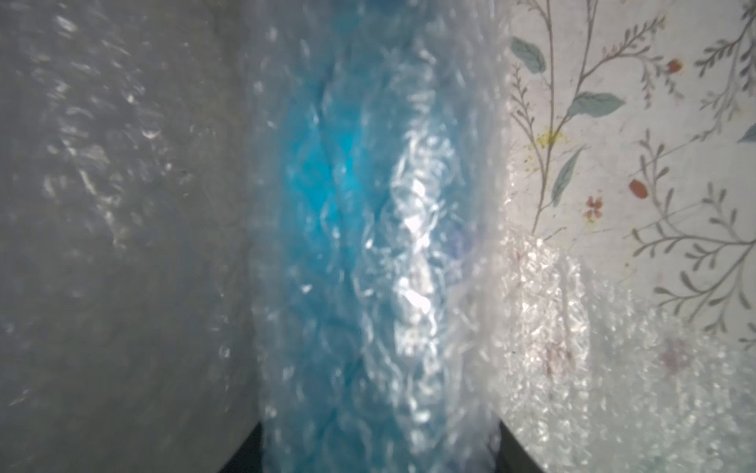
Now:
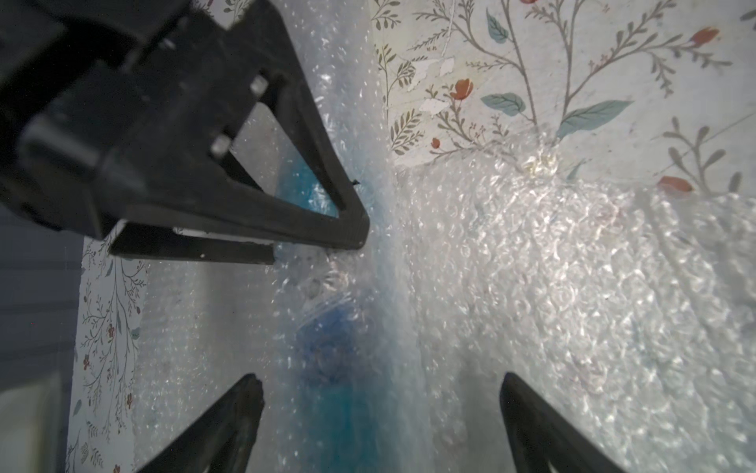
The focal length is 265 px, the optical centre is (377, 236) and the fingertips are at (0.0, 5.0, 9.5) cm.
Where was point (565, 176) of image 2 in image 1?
[569, 157]
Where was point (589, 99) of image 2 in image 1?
[598, 85]
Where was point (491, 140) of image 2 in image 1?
[508, 92]
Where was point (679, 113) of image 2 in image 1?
[651, 126]
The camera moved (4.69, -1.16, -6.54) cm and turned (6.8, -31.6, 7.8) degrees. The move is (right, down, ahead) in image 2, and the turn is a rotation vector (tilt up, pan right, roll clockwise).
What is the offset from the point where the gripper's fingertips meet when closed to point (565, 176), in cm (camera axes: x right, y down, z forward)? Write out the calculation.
Match in image 1: (569, 157)
Lens distortion: small
Without the rotation = (569, 157) rotated by (-6.8, 31.6, -7.8) degrees = (946, 65)
Parallax in x = 946 - 565 = 381 px
Pixels from centre = 946 - 377 = 569 px
Depth = (focal length · move right - pixels from centre · move ahead) / parallax = (265 · 4.69 - 569 · (-6.54)) / 381 = (1242.85 - (-3721.26)) / 381 = 4964.11 / 381 = 13.0 cm
Right of the camera ≈ 9.2 cm
Down from the camera ≈ -2.7 cm
From the fingertips = (right, down, depth) - fingertips = (9.2, -2.7, 13.0) - (0.0, 5.0, 9.5) = (9.2, -7.7, 3.5) cm
Is that point where the fingertips would close? no
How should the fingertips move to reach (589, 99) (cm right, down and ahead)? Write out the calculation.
Match in image 1: (598, 85)
Lens distortion: small
Without the rotation = (598, 85) rotated by (-6.8, 31.6, -7.8) degrees = (998, -91)
Parallax in x = 998 - 589 = 409 px
Pixels from centre = 998 - 377 = 621 px
Depth = (focal length · move right - pixels from centre · move ahead) / parallax = (265 · 4.69 - 621 · (-6.54)) / 409 = (1242.85 - (-4061.34)) / 409 = 5304.19 / 409 = 13.0 cm
Right of the camera ≈ 10.4 cm
Down from the camera ≈ -6.3 cm
From the fingertips = (right, down, depth) - fingertips = (10.4, -6.3, 13.0) - (0.0, 5.0, 9.5) = (10.4, -11.3, 3.5) cm
Is that point where the fingertips would close? no
